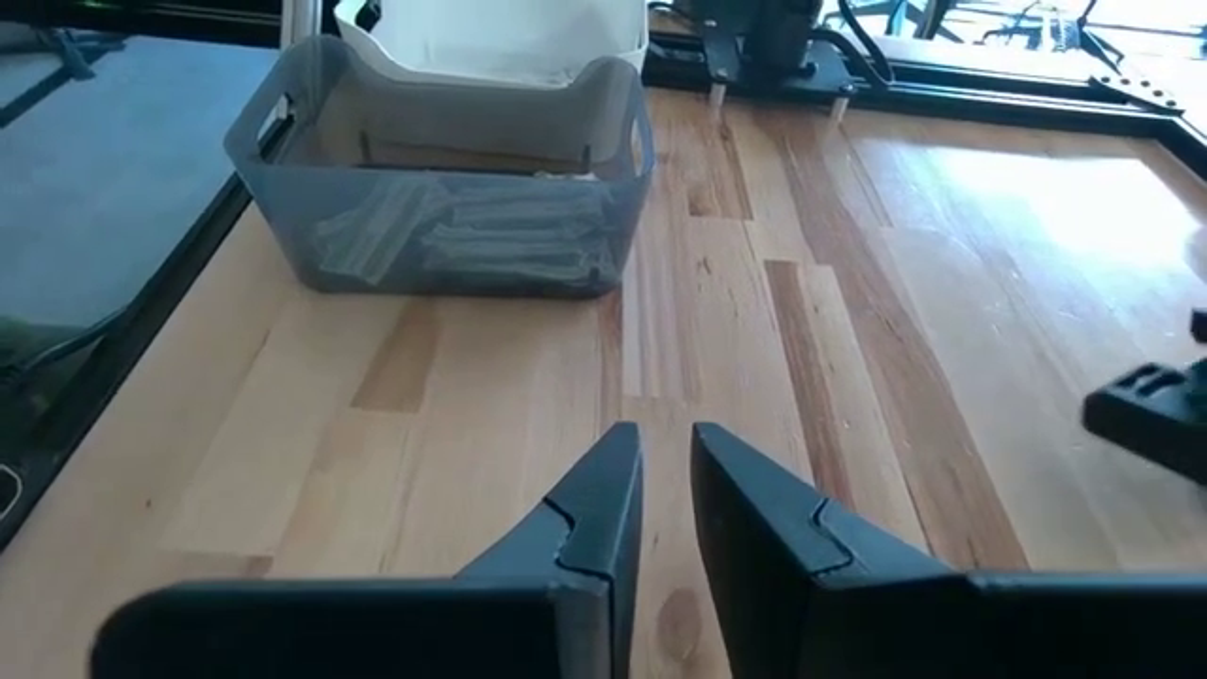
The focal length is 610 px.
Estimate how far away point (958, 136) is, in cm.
51.4
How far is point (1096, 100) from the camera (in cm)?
57.1
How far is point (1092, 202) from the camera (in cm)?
46.5
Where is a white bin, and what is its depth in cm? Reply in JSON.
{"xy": [521, 44], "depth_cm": 48.0}
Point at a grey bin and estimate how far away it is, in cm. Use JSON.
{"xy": [438, 189], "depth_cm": 28.2}
